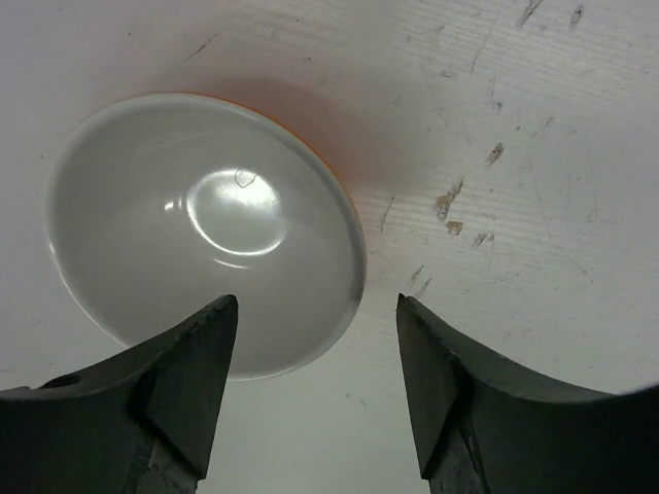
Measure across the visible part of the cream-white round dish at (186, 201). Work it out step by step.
Real span ~ 11.3 cm
Edge pixels: (50, 182), (363, 282)
Apparent span = sqrt((363 - 50)**2 + (282 - 182)**2) = 329 px
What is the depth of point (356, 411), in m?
0.262
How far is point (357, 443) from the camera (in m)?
0.280
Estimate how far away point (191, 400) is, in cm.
10.1
